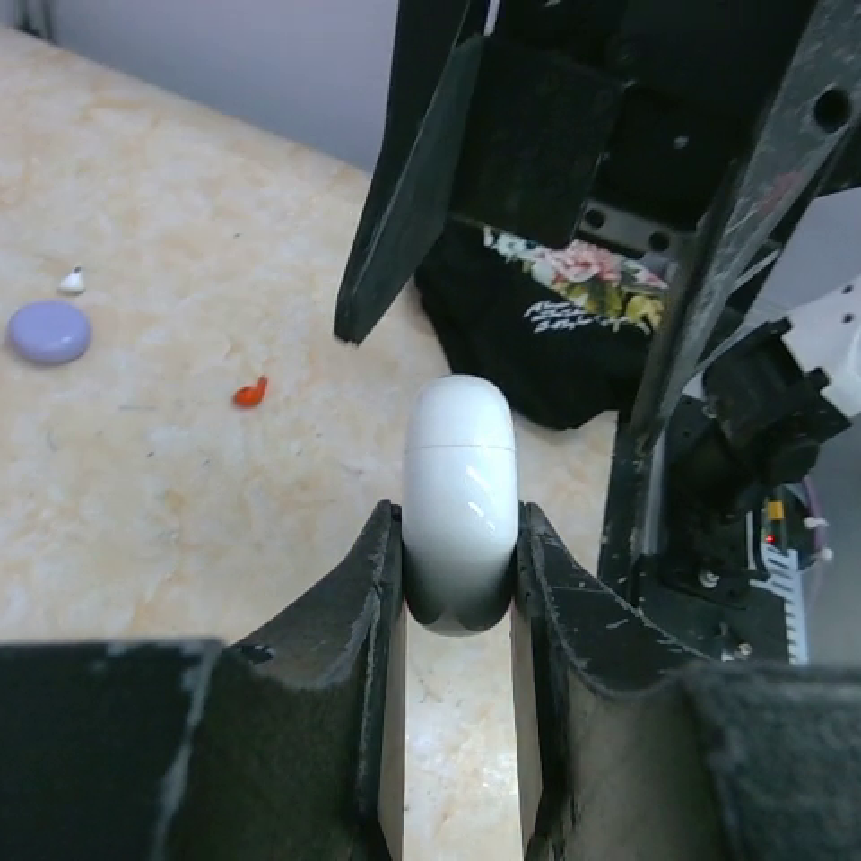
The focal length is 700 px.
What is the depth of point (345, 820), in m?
0.068
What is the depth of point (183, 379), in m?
0.488
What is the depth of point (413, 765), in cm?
37.6
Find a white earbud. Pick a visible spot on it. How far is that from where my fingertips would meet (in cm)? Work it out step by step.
Where the fingertips would meet: at (465, 522), depth ≈ 14.9 cm
White earbud: at (461, 497), depth ≈ 11.3 cm
Forward = object depth - fingertip depth = 11.3 - 14.9 = -3.6 cm
Right of the fingertips ≈ -0.1 cm
Down from the fingertips ≈ -0.9 cm
Total distance = sqrt(forward^2 + right^2 + down^2) = sqrt((-3.6)^2 + (-0.1)^2 + (-0.9)^2) = 3.7 cm
